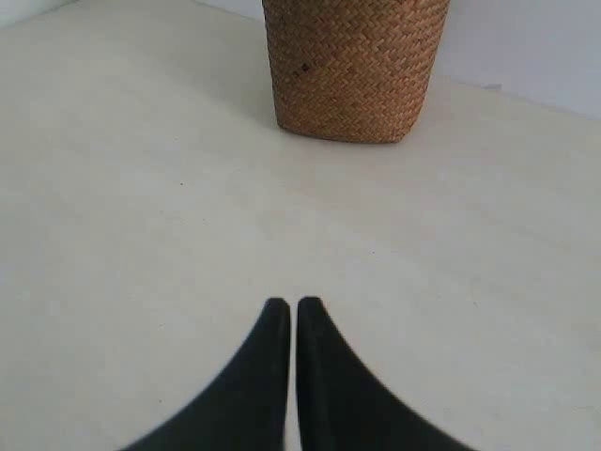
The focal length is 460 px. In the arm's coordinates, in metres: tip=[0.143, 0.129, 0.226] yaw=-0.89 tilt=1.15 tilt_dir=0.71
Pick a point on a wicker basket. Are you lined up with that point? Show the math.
Wicker basket: at (351, 61)
Where the gripper would land if lowered vertically: below the image
Gap right in the image ≈ 0.050 m
Gap up in the image ≈ 0.396 m
Image right, in the arm's axes = (cos(yaw), sin(yaw)) = (cos(-0.89), sin(-0.89)) = (0.629, -0.777)
Image up, in the arm's axes = (-sin(yaw), cos(yaw)) = (0.777, 0.629)
Move = gap right × image right + gap up × image up = 0.050 × (0.629, -0.777) + 0.396 × (0.777, 0.629) = (0.339, 0.210) m
Target = tip + move = (0.143, 0.129) + (0.339, 0.210) = (0.482, 0.339) m
Distance to move = √(0.339² + 0.210²) = 0.399 m
Lined up (within 0.02 m)? 0.399 ≥ 0.02, so no
